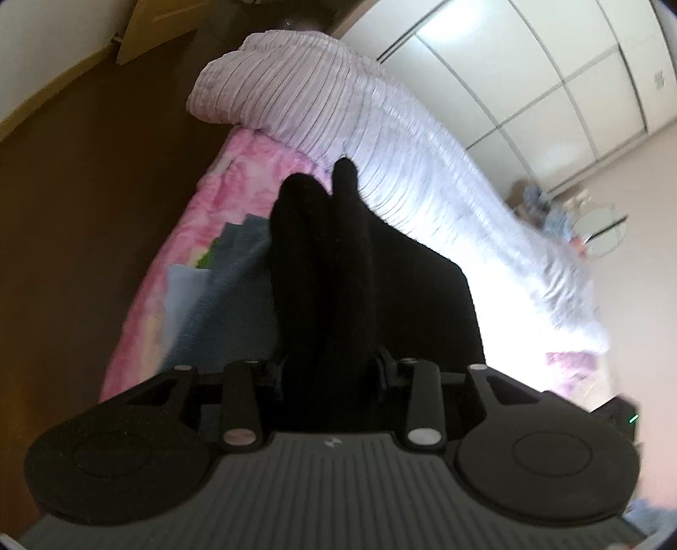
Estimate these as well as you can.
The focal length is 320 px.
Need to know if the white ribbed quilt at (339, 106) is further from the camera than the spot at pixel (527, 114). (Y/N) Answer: N
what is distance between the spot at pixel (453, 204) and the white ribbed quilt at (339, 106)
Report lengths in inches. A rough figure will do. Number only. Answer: 13
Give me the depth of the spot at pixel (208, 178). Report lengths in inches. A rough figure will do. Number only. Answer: 16
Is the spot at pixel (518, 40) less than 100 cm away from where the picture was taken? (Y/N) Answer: N
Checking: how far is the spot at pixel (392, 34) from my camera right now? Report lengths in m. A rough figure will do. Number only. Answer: 1.37
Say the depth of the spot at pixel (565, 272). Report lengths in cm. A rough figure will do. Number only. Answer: 128
